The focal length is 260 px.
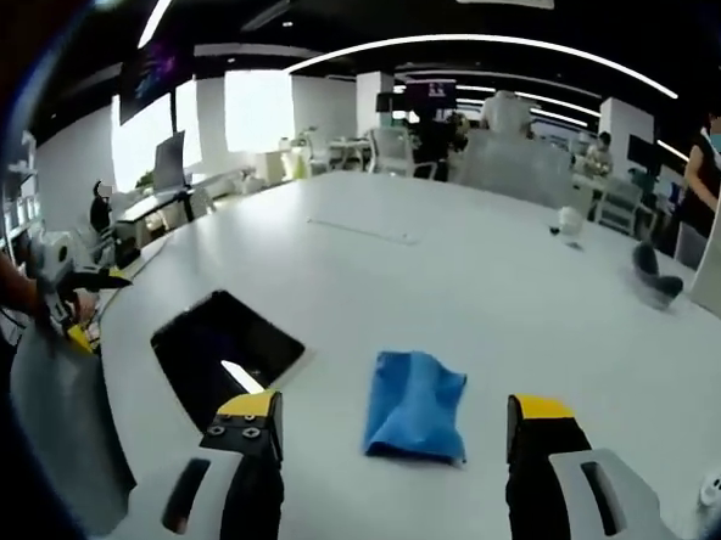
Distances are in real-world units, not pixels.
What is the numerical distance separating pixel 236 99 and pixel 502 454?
592.5cm

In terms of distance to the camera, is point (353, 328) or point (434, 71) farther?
point (434, 71)

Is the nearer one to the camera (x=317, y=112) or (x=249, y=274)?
(x=249, y=274)

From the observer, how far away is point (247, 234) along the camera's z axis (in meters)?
0.60

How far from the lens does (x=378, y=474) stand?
0.16 meters

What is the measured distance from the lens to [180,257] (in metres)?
0.53

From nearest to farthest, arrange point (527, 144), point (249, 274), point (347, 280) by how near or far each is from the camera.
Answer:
1. point (347, 280)
2. point (249, 274)
3. point (527, 144)

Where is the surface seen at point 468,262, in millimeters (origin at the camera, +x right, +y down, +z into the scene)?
(192, -15, 432)

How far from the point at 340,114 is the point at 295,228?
6.40 metres

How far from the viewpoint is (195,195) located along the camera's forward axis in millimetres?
1919

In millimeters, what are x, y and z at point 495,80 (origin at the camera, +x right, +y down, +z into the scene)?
(2957, -4491, 4170)

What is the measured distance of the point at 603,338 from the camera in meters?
0.24

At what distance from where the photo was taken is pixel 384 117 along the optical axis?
17.184 feet

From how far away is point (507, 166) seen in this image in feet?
2.78

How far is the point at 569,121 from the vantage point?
11.766 ft

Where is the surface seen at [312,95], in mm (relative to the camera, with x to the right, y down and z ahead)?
(-1241, -4163, 5056)

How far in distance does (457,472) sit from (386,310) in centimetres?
21.8

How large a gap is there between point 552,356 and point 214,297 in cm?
48.9

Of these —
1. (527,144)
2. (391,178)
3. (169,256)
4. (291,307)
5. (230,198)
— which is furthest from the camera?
(230,198)

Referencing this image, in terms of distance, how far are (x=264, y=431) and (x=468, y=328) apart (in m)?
0.28

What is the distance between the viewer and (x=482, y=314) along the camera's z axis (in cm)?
31.3

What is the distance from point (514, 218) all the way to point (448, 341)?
0.56 m

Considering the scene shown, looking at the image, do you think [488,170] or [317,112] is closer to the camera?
[488,170]
